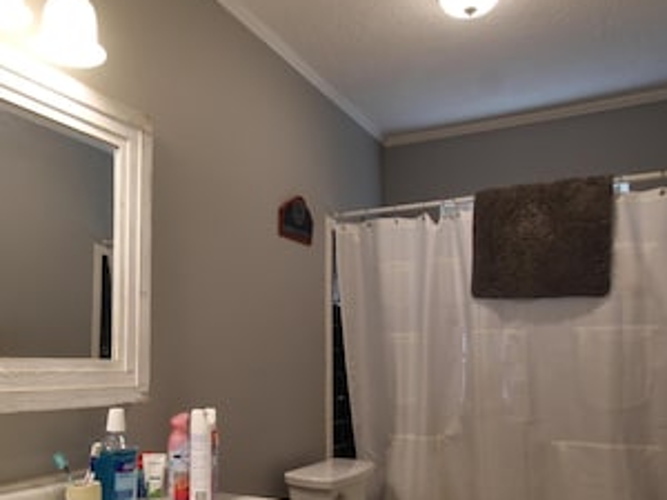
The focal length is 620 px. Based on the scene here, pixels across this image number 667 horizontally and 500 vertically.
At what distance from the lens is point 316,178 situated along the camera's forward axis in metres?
2.69

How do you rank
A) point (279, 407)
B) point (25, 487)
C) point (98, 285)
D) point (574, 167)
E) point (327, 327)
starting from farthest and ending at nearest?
point (574, 167) → point (327, 327) → point (279, 407) → point (98, 285) → point (25, 487)

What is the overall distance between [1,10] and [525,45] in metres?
1.95

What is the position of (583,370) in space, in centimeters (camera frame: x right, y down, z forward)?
(86, 44, 227)

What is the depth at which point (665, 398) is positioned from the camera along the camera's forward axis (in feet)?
7.14

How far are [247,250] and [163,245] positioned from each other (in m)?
0.46

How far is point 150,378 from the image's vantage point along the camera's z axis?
1552 millimetres

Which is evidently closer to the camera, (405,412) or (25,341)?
(25,341)

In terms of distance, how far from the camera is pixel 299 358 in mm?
2409

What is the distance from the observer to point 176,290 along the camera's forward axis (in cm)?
172

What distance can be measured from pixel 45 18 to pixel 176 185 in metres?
0.56

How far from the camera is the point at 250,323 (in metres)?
2.08

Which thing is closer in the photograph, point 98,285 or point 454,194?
point 98,285

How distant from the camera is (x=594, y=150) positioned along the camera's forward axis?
10.3 ft

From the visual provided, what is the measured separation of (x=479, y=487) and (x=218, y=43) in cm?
183

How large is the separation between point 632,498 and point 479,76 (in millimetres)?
1745

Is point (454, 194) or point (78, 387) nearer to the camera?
point (78, 387)

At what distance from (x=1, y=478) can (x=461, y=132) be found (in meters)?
2.80

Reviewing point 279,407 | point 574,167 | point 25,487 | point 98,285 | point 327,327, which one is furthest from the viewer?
point 574,167

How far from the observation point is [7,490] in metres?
1.11

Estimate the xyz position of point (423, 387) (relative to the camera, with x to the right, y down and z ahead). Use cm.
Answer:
(35, 56, 248)

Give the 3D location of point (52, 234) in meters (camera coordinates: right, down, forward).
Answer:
(-0.65, -0.04, 1.36)

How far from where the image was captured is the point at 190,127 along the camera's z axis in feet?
6.12
